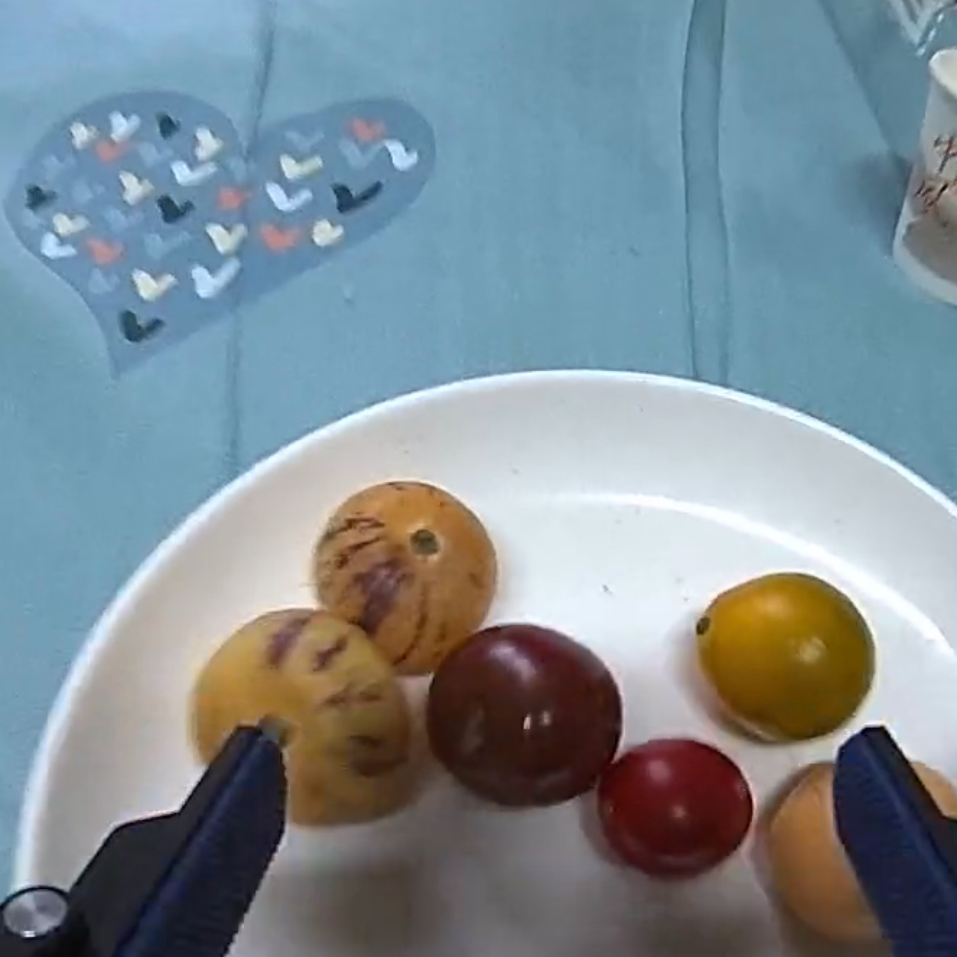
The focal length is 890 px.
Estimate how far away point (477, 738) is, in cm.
16.9
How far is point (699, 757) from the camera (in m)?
0.178
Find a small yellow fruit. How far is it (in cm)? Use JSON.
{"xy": [303, 677], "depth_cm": 16.4}
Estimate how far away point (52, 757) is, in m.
0.154
